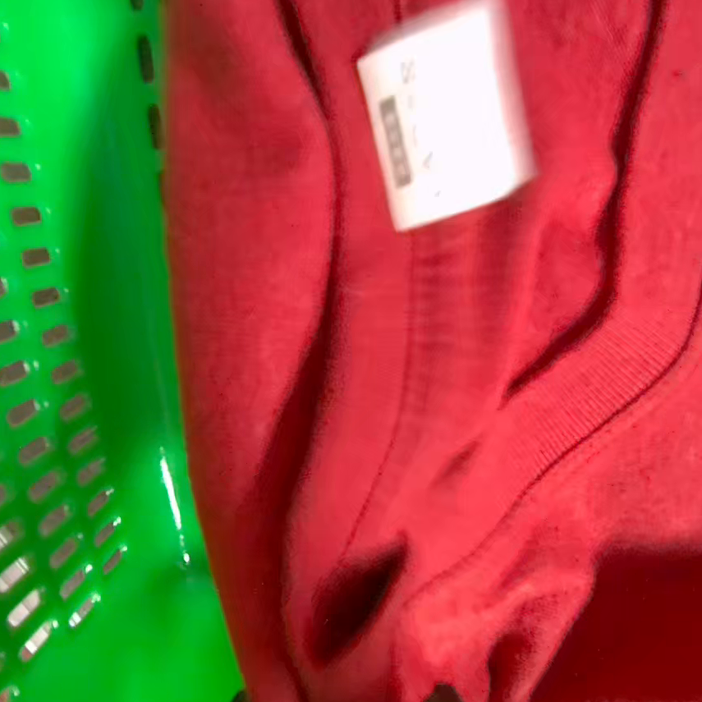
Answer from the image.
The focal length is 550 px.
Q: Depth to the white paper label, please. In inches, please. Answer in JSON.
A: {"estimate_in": 3.1}
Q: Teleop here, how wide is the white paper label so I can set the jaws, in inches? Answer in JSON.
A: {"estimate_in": 0.8}
